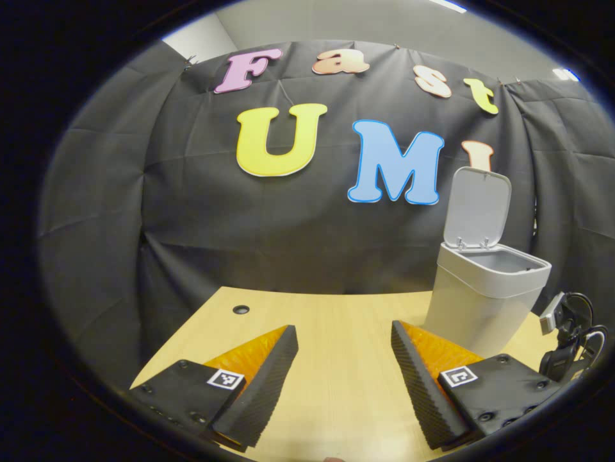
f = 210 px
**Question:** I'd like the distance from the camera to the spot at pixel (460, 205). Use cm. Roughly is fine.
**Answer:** It's roughly 37 cm from the lens.

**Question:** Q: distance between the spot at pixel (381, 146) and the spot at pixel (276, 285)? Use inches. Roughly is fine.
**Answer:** Approximately 26 in.

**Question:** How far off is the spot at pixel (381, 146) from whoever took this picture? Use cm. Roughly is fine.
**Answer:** The depth is 59 cm.

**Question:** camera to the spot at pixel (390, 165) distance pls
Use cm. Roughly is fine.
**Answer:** Around 60 cm.

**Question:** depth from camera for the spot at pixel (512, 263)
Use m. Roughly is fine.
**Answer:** 0.30 m.

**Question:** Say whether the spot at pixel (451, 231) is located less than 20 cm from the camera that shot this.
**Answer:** No.

